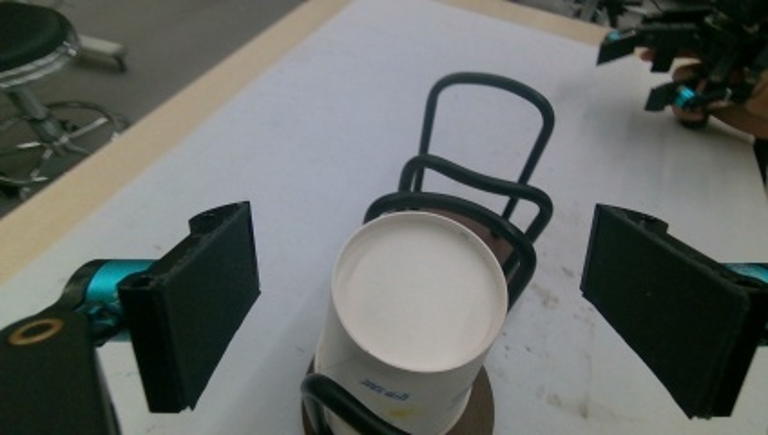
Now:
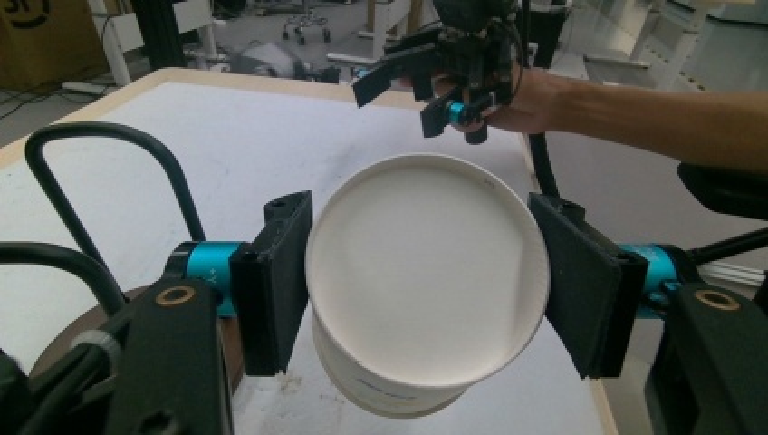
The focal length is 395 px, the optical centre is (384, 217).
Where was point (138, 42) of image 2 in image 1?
out of view
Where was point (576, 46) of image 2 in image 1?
out of view
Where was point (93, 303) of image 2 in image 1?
hidden
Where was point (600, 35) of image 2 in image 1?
out of view
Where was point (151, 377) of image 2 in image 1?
on the gripper
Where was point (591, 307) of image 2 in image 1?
on the gripper
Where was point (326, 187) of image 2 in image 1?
hidden
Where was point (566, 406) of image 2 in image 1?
out of view
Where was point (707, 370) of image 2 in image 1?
on the gripper
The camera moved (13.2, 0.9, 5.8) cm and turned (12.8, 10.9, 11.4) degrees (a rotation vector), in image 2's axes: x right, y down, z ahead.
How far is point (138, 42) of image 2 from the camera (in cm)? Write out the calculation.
In image 1: out of view, so can't triangulate
Depth ≈ 190.6 cm
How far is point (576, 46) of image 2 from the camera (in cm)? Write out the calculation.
In image 1: out of view, so can't triangulate
Depth ≈ 387.1 cm
